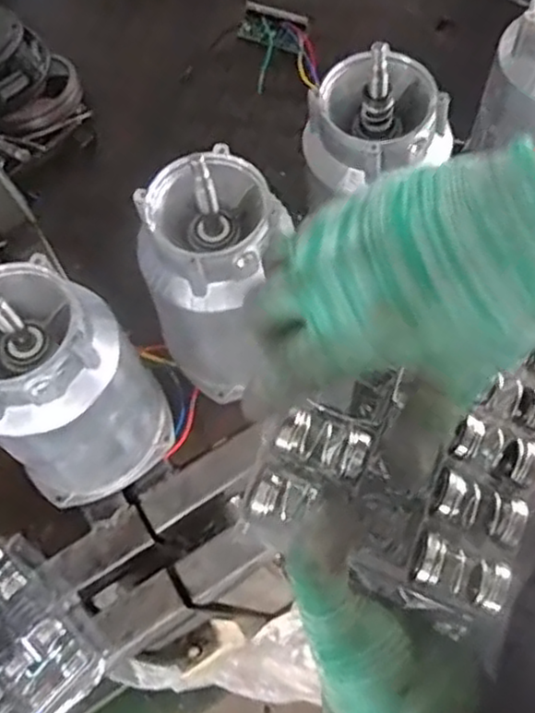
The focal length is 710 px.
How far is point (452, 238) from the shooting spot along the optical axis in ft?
0.86

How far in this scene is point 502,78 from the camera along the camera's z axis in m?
0.59

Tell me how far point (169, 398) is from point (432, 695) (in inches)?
15.25

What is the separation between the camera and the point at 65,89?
78.4 cm

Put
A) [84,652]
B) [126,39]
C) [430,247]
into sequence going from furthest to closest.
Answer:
[126,39], [84,652], [430,247]

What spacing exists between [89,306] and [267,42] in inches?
18.71

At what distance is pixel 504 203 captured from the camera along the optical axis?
0.849 feet

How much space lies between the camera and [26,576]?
60.5cm

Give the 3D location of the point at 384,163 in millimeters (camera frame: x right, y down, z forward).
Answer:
(88, -146, 512)

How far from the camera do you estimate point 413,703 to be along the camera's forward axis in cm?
32.3

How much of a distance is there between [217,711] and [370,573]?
1174 mm

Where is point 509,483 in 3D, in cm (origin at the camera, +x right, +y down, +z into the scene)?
(11.9, 6.0, 34.6)

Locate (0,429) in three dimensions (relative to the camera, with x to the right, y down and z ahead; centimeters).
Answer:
(-17.7, 4.6, 48.7)

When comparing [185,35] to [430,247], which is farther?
[185,35]

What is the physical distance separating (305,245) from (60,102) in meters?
0.59

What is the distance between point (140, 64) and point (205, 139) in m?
0.14

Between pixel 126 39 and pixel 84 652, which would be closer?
pixel 84 652

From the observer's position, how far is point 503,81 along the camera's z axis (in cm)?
58.5

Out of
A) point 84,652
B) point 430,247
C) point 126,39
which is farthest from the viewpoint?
point 126,39

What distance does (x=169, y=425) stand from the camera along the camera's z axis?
650 mm

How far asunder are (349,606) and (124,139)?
59.9 cm

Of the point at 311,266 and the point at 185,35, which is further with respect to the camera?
the point at 185,35

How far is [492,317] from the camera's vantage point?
26.0 cm
